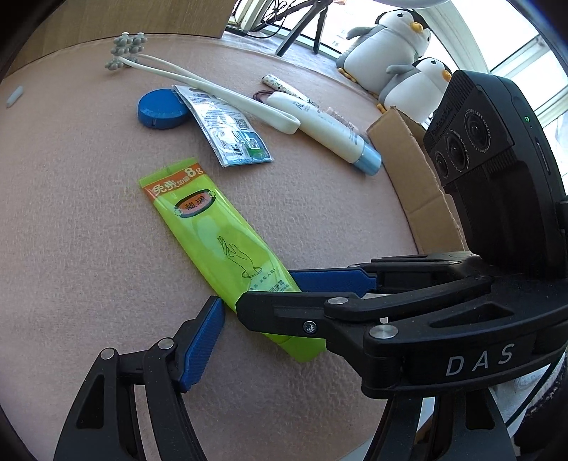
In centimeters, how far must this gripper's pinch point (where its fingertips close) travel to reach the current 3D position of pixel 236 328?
3.5

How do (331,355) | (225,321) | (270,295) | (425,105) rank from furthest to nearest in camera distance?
(425,105), (331,355), (225,321), (270,295)

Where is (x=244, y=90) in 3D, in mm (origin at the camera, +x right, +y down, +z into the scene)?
(-47, -175, 206)

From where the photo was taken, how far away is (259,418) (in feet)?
0.339

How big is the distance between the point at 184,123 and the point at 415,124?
14.07 inches

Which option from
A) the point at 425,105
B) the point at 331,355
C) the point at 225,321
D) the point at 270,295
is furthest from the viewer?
the point at 425,105

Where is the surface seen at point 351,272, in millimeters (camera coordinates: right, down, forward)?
(39, 18, 123)

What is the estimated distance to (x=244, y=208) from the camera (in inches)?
6.03

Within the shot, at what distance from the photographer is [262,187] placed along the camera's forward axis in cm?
16.7

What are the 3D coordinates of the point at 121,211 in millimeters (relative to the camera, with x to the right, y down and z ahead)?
(-104, -19, 110)

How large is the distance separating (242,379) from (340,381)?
7.6 cm

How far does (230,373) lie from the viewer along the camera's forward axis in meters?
0.109

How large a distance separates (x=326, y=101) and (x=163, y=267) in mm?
315

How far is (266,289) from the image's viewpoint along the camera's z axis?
123 millimetres

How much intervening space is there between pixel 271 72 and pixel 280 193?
0.746ft

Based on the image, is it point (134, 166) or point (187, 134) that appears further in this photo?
point (187, 134)

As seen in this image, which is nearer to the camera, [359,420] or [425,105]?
[359,420]

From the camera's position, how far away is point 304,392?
12.3 centimetres

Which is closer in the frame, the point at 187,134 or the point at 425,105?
the point at 187,134

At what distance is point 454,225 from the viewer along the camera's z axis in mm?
193

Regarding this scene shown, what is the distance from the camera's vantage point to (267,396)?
0.112 m

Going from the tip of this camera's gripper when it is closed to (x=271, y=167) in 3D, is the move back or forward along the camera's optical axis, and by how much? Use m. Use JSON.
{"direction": "forward", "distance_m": 0.049}

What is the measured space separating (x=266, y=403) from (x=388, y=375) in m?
0.104

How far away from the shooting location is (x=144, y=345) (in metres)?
0.093

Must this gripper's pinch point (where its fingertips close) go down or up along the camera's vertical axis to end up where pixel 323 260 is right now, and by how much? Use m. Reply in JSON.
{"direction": "up", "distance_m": 0.020}

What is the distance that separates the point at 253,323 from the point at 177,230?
7.1 cm

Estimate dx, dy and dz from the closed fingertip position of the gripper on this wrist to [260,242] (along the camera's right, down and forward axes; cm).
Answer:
(-1.5, -3.4, 0.4)
